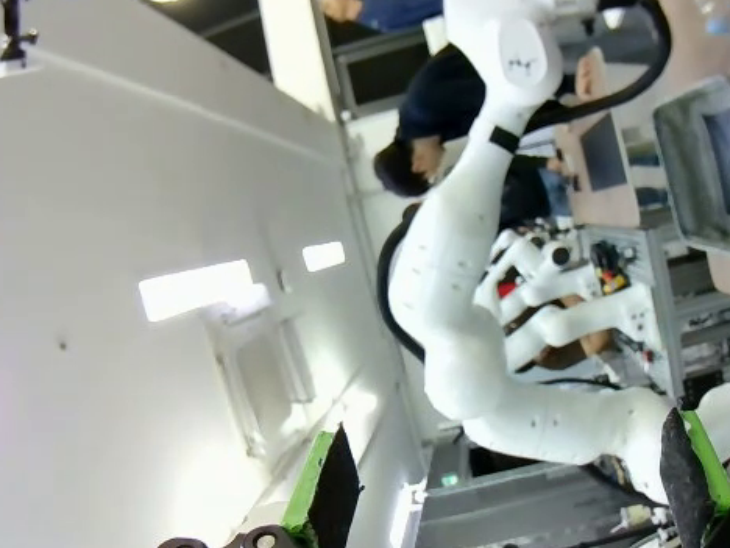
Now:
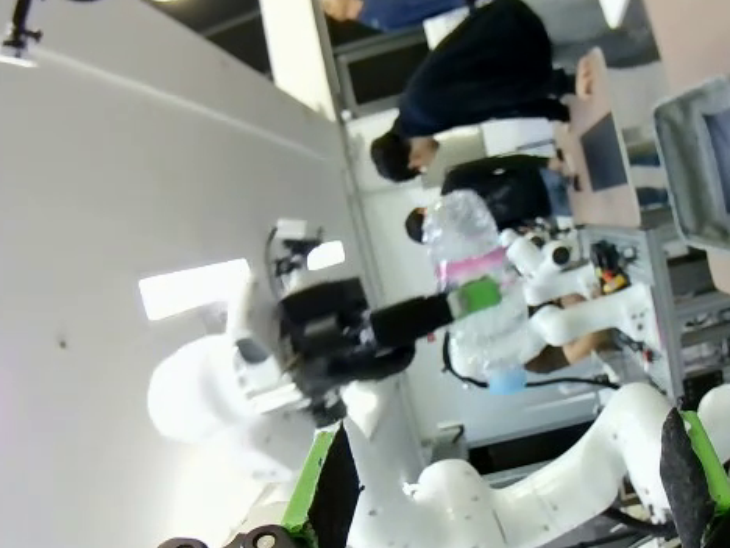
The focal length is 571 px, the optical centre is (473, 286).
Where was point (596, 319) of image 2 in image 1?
[596, 319]
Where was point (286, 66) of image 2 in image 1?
[285, 67]
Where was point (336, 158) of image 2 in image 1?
[336, 159]
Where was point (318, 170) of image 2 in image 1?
[318, 171]
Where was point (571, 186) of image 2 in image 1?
[571, 186]
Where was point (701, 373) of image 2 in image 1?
[701, 373]
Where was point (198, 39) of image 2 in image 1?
[197, 40]
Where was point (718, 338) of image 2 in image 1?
[718, 337]
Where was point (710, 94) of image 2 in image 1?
[710, 95]
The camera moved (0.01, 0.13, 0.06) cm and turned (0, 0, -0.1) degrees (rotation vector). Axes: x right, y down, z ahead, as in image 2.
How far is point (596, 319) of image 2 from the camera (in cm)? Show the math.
Same point in image 1: (596, 319)
Lens distortion: small
Without the rotation = (596, 319) rotated by (0, 0, 0.1) degrees = (596, 319)
Shift in x = 596 − 596 = 0 px, too small to triangulate
Estimated depth ≈ 205.8 cm
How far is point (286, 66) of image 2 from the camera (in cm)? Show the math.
Same point in image 1: (285, 67)
Lens distortion: too large to triangulate
Estimated depth ≈ 520.6 cm
